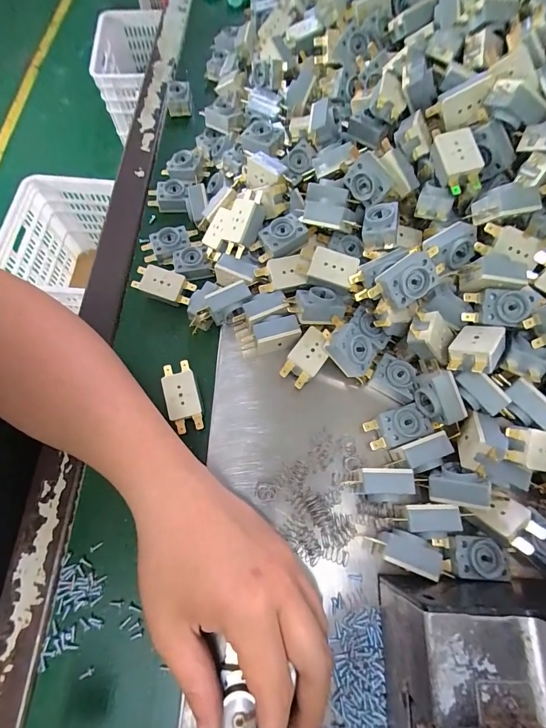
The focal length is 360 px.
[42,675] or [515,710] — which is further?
[42,675]

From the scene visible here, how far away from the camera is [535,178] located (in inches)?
10.28

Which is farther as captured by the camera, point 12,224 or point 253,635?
point 12,224

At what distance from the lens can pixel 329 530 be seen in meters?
0.254

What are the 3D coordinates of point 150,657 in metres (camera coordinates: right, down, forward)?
(-0.085, 0.204, 0.247)

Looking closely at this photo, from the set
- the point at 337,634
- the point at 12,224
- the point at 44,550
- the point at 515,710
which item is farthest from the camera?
the point at 12,224

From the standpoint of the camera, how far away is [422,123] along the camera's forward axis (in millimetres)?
288

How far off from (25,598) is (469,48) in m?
0.558

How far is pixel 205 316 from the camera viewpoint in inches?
12.10

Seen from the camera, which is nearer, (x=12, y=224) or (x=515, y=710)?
(x=515, y=710)

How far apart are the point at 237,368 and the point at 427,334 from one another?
150 millimetres

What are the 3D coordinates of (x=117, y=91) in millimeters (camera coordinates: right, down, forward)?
(-532, -931, 1217)

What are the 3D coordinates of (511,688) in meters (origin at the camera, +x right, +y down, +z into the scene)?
(0.110, 0.150, 0.164)

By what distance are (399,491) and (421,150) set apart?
0.270 metres

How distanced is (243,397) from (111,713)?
0.231 metres

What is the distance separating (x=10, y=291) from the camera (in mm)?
275

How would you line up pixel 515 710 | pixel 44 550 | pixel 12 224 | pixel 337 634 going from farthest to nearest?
1. pixel 12 224
2. pixel 44 550
3. pixel 337 634
4. pixel 515 710

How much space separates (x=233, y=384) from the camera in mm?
295

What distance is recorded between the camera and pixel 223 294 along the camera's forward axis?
11.69 inches

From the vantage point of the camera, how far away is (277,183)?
1.017ft

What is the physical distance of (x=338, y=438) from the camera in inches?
11.12

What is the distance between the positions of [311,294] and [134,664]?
297 mm

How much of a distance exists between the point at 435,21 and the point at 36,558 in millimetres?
573
